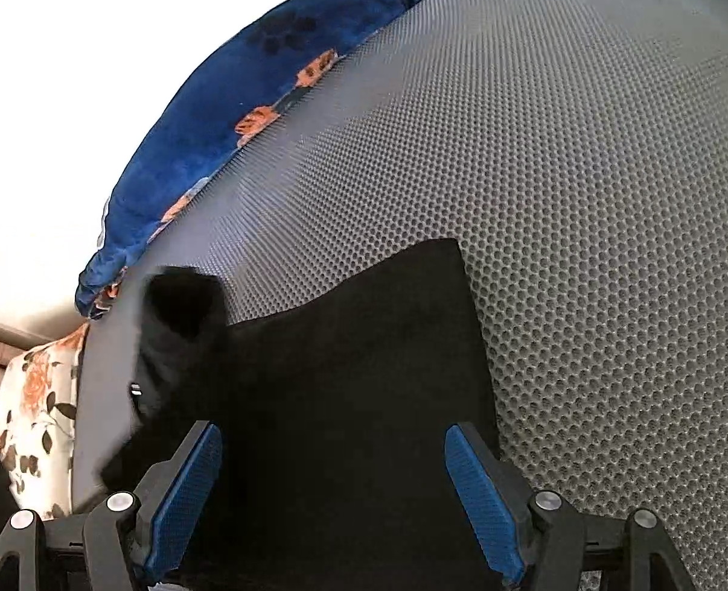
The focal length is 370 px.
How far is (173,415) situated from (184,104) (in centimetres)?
39.4

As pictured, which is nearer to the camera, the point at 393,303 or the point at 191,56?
the point at 393,303

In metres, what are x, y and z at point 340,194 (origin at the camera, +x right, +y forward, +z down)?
(-0.018, 0.286, -0.079)

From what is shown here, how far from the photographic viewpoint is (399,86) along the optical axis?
29.2 cm

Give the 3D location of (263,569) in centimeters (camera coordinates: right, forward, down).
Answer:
(-6.2, 18.7, 17.5)

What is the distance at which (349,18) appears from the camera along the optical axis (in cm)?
32.3

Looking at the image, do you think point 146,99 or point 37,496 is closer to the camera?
point 146,99

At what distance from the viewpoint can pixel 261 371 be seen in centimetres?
25.5

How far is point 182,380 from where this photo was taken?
0.176 metres

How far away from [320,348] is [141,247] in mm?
463

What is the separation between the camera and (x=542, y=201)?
0.183 meters

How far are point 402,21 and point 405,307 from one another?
334 millimetres

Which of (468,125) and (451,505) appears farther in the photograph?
(468,125)

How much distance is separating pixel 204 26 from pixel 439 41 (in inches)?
11.65

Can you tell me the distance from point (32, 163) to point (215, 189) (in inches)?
15.60

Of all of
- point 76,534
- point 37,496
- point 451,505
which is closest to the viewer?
point 76,534

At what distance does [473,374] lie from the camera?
0.555 ft

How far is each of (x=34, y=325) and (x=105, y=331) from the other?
0.541m

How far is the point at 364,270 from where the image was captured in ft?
0.768

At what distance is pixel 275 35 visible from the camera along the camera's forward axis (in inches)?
13.11

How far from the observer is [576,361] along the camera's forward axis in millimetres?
146

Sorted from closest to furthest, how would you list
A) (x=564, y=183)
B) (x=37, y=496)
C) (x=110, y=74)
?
1. (x=564, y=183)
2. (x=110, y=74)
3. (x=37, y=496)

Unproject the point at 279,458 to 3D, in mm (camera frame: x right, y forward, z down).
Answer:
(-52, 216, 103)
